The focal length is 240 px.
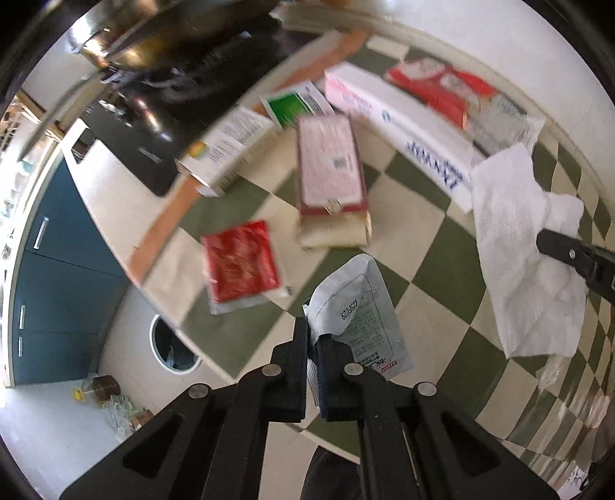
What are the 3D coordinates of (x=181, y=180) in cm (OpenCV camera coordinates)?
(-18.2, -11.7, 28.4)

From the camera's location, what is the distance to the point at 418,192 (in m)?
0.244

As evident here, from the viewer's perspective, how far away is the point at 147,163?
29.9 centimetres

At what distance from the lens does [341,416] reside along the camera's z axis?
0.066 meters

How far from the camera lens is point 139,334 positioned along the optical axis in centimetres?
99.1

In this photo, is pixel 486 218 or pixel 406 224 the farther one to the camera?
pixel 406 224

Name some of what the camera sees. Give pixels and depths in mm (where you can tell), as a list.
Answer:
- grey pouch (356, 308)
- pink-topped box (331, 169)
- checked cloth (431, 269): 229 mm
- round bin (173, 350): 779 mm
- red sachet (240, 264): 249 mm
- long white carton (400, 127)

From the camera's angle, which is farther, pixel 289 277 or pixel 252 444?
pixel 289 277

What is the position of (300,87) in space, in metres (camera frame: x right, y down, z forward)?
(-0.013, -0.279, 0.299)

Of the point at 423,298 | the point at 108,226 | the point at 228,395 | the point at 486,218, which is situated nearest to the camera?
the point at 228,395

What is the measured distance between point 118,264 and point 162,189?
0.996 m

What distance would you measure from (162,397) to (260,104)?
4.425ft

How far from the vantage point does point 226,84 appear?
0.276m

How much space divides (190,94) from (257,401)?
425 millimetres

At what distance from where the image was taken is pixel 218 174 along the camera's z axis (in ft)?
0.841

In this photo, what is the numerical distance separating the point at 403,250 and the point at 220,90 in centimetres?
36.5

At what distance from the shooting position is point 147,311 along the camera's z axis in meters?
1.016

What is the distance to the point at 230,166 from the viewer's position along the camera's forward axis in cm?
26.1
